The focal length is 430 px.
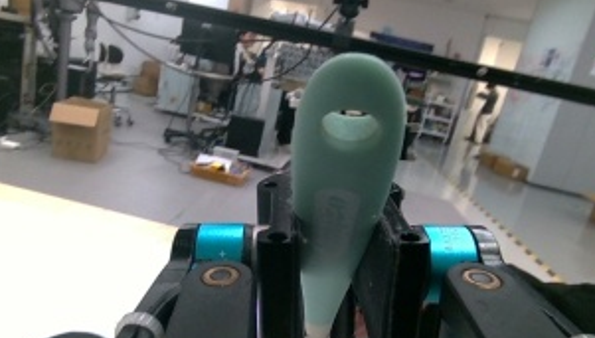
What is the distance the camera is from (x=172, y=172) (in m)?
2.942

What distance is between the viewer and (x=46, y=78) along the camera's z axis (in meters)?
3.224

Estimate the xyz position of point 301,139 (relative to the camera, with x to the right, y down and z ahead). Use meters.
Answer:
(0.001, -0.006, 0.084)

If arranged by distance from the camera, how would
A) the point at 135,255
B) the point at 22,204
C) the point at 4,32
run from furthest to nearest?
1. the point at 4,32
2. the point at 22,204
3. the point at 135,255

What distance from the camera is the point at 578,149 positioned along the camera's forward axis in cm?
446.2

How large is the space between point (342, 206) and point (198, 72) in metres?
3.820

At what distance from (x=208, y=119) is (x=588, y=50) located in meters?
3.888

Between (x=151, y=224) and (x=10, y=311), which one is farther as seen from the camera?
(x=151, y=224)

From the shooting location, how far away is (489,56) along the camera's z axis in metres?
5.276

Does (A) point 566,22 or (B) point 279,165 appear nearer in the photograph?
(B) point 279,165

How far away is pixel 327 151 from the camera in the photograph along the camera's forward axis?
0.084 m

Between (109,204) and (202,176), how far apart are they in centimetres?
85.2

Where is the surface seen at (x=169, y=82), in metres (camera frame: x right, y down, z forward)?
(-1.269, -0.854, 4.224)

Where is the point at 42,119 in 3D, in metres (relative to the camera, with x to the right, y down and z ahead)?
(-1.875, -0.363, 3.092)

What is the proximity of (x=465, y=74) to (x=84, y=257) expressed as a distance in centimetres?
89.9

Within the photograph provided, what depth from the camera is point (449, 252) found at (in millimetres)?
81

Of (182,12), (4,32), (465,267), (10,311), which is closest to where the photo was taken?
(465,267)

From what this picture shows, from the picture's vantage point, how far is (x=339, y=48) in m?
1.070

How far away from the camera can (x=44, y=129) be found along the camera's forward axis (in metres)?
3.063

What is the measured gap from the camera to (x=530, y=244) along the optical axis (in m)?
3.207

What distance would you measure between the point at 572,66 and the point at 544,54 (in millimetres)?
458

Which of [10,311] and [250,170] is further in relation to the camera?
[250,170]

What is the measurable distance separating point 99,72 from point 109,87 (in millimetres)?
160
